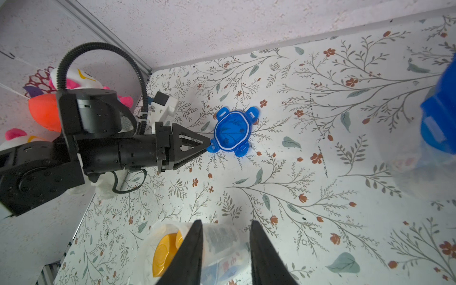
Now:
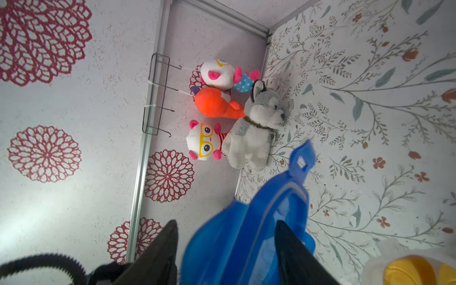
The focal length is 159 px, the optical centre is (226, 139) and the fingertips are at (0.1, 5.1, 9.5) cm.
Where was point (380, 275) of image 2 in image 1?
[152, 251]
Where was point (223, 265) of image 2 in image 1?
out of view
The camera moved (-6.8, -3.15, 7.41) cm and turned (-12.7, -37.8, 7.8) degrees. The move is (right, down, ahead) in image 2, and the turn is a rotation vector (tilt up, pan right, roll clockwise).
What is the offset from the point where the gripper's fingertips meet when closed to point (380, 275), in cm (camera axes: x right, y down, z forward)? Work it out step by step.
Same point in image 1: (152, 251)
Lens distortion: small
Corrected for the turn = (152, 251) rotated by (12.7, 37.8, -7.8) degrees = (276, 202)
Disparity in x = 276 - 380 = -104 px
Pixels from centre = 276 - 226 = 50 px
Depth = (focal length * move right - pixels from centre * move ahead) / disparity = (159 * (-6.8) - 50 * 7.41) / (-104) = (-1081.2 - 370.5) / (-104) = -1451.7 / (-104) = 14.0 cm
Right of the camera ≈ 13.6 cm
Down from the camera ≈ 11.2 cm
Offset = (right, down, depth) - fingertips = (13.6, 11.2, 14.0) - (0.1, 5.1, 9.5) = (13.5, 6.1, 4.5) cm
Between the fingers? no
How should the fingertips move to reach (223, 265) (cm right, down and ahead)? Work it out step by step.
Same point in image 1: out of view, so can't triangulate
Depth by eye ≈ 9.0 cm
Right of the camera ≈ -0.1 cm
Down from the camera ≈ 6.6 cm
Offset = (right, down, depth) - fingertips = (-0.1, 6.6, 9.0) - (0.1, 5.1, 9.5) = (-0.2, 1.5, -0.5) cm
Between the fingers? maybe
